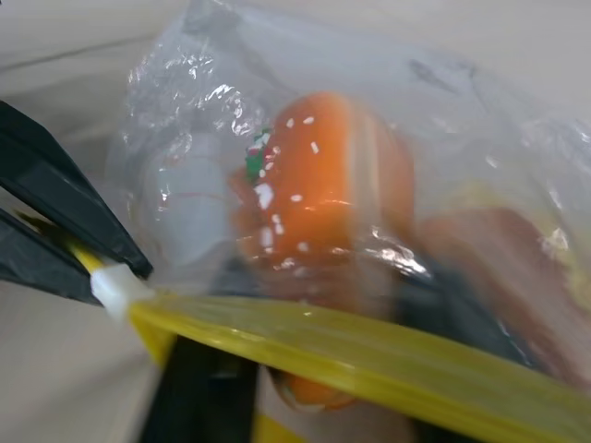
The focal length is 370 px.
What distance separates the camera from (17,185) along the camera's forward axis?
78 mm

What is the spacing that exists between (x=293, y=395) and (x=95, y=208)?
60 mm

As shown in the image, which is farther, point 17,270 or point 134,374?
point 134,374

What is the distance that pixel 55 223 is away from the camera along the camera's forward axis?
0.266ft

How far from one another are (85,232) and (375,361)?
6.9 cm

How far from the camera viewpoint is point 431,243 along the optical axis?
0.126 metres

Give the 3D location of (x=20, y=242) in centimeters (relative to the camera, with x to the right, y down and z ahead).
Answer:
(-5.9, 0.4, 7.9)

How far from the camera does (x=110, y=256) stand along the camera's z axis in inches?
3.21

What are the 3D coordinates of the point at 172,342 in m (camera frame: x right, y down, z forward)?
(-0.021, 0.022, 0.064)

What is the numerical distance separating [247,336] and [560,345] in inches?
4.56

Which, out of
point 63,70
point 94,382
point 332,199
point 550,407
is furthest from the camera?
point 63,70

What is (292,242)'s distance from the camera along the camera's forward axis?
0.259 ft

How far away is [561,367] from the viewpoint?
0.378 feet

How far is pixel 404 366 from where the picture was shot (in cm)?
5.8

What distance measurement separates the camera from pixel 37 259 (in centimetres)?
7.9

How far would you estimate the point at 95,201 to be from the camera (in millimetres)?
84

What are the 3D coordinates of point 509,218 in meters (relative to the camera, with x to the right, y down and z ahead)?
(0.086, -0.001, 0.141)

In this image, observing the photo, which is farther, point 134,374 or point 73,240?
point 134,374

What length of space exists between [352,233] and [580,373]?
0.099 meters

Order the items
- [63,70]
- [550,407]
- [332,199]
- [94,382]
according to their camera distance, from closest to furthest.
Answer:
[550,407] < [332,199] < [94,382] < [63,70]
